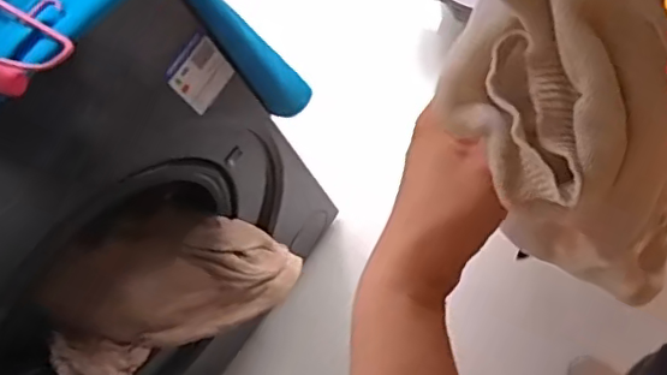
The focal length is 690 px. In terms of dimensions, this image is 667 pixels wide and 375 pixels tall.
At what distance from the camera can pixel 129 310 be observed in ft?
3.497

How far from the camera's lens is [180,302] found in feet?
3.535

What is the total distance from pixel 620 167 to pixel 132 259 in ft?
2.966

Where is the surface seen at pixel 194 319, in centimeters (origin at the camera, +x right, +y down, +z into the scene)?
(-20.0, 19.5, 108.4)

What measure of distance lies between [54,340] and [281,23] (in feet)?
3.202

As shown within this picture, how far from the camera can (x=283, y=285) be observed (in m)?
1.078

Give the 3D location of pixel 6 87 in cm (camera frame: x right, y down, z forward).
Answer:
(-24.6, -7.8, 57.4)

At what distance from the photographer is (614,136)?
257 mm

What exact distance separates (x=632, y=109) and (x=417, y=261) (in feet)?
0.361

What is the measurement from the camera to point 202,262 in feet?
3.487

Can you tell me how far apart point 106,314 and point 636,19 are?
3.114ft

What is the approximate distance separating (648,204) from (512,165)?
9.3 cm

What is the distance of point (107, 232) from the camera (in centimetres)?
105.6

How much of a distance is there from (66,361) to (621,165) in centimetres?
93.1

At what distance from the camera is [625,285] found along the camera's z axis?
0.370 metres

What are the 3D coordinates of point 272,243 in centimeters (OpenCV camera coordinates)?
(-8.7, 8.4, 109.1)

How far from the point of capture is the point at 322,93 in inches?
71.94

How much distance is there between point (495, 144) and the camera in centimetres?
27.1
